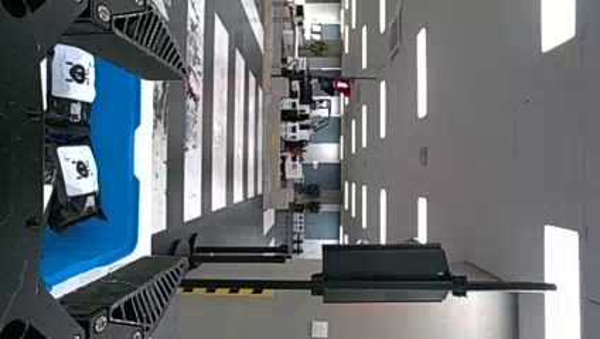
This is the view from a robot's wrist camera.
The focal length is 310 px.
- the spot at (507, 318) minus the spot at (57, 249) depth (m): 1.84
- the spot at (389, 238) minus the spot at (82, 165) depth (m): 5.35
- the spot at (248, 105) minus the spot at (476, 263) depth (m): 2.25
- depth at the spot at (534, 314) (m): 2.10
